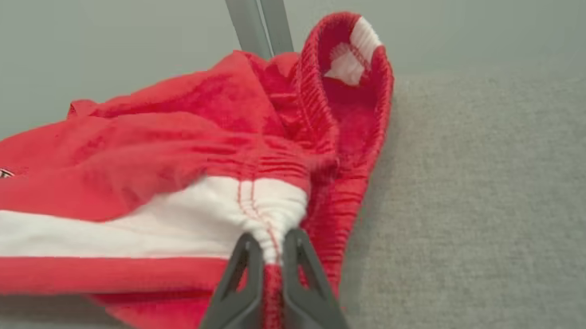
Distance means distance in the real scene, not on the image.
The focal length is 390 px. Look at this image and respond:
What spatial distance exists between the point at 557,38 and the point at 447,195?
18.52 inches

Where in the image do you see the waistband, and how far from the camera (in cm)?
[342, 75], 20.9 cm

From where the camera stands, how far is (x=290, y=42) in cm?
57.0

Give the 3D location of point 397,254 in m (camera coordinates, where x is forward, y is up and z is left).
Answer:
(0.149, -0.034, -0.039)

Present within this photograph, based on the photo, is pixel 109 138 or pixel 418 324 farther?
pixel 109 138

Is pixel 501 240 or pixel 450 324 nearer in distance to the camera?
pixel 450 324

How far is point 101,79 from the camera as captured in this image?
0.62 metres

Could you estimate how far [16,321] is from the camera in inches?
6.31

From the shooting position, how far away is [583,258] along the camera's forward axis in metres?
0.13

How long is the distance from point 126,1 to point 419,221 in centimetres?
53.3

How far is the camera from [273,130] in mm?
193

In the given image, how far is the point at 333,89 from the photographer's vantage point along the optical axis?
206 mm

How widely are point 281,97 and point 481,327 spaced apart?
138 millimetres

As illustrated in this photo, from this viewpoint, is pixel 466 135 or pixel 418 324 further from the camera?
pixel 466 135

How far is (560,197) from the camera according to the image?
15.6 cm

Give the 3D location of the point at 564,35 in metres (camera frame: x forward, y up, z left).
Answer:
(0.522, 0.156, -0.330)

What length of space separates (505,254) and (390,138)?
0.286 feet

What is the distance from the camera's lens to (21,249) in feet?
0.45
